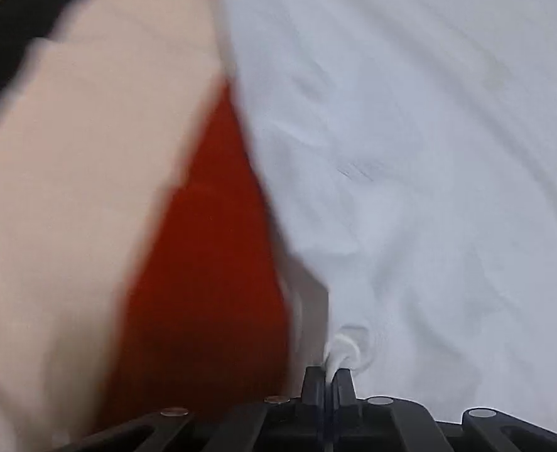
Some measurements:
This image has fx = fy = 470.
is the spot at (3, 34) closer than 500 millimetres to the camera yes
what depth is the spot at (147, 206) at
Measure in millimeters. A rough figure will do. around 236 millimetres
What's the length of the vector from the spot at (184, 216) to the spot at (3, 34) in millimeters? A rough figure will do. around 191 millimetres
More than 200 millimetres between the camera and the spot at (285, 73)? yes
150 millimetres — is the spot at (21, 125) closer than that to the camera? no
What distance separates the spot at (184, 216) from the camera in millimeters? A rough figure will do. around 238 millimetres
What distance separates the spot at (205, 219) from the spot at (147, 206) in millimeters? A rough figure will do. around 31 millimetres
